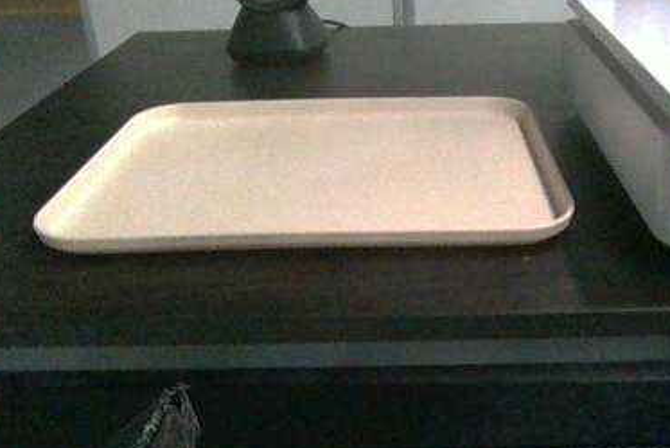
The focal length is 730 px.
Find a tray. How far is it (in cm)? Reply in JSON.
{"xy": [302, 173], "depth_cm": 48.3}
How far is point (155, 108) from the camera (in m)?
0.566
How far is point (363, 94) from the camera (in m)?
0.625
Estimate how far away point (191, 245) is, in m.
0.389
